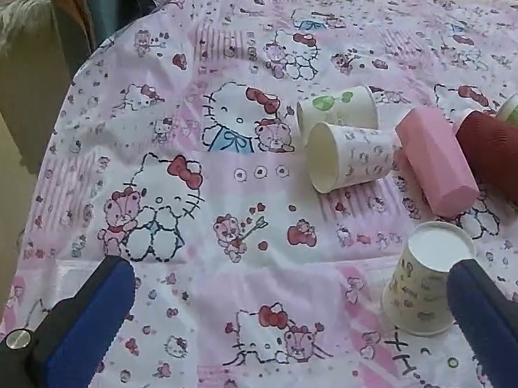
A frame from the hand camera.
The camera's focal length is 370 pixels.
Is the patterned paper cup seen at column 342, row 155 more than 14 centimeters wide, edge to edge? no
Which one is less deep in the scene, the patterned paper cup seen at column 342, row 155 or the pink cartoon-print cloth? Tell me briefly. The pink cartoon-print cloth is in front.
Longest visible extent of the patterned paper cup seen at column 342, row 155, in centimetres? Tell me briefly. Maybe 9 centimeters.
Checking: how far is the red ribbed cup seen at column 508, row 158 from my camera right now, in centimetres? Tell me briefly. It's 36 centimeters away.
